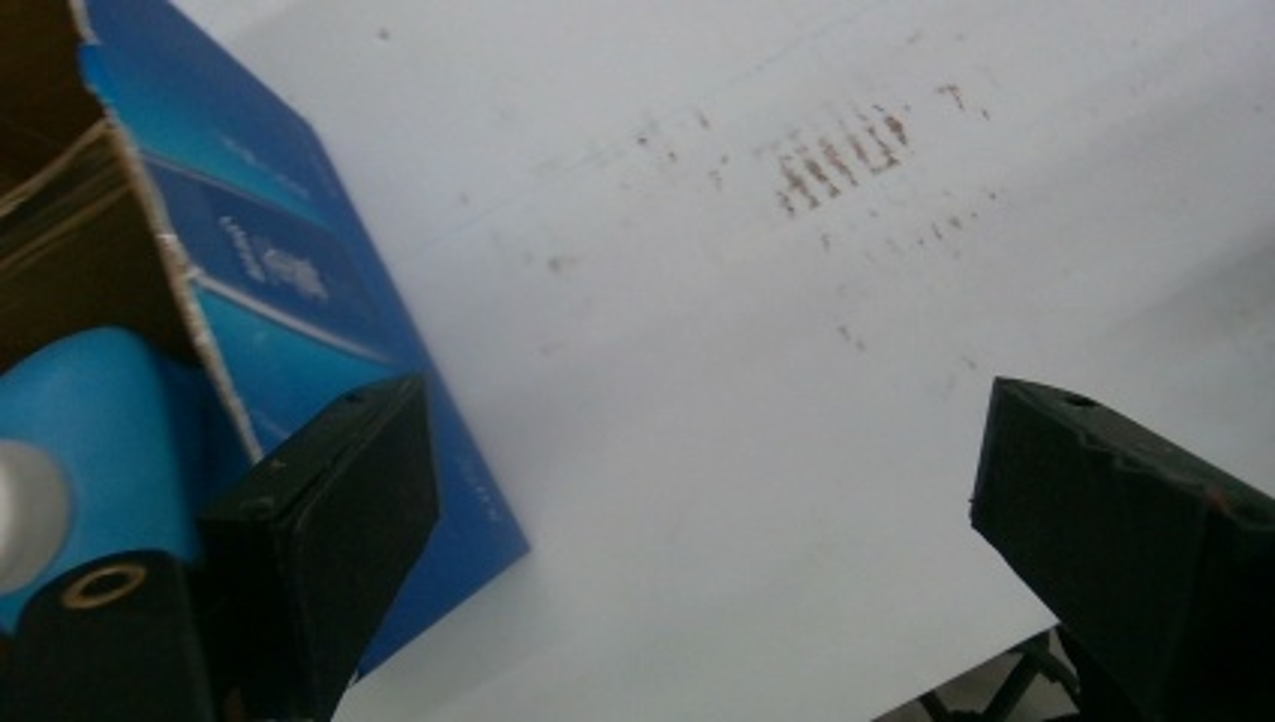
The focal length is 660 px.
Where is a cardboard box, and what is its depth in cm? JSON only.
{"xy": [184, 236], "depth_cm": 16.7}
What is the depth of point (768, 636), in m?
0.30
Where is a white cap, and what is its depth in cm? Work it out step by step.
Location: (34, 479)
Endpoints: (36, 449), (36, 576)
Size in pixels = 576 - 449 = 127 px
True size: about 2.6 cm
Depth = focal length * true size / size in pixels = 660 * 2.6 / 127 = 13.5 cm
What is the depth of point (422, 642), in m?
0.31
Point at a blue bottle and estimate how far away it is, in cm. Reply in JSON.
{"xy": [121, 452], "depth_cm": 15.1}
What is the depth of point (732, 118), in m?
0.33
